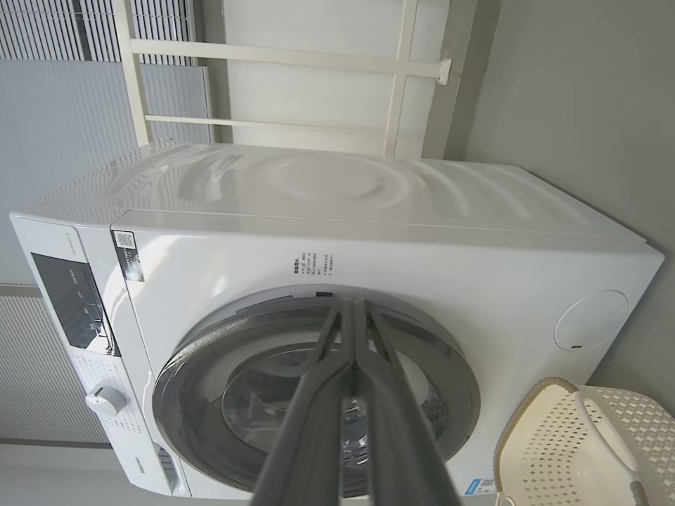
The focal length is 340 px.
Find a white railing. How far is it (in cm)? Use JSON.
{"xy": [399, 67], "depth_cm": 92.0}
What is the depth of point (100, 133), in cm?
99.5
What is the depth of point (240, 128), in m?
1.02
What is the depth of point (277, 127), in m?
1.01
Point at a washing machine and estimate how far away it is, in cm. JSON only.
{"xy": [199, 250], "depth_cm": 36.7}
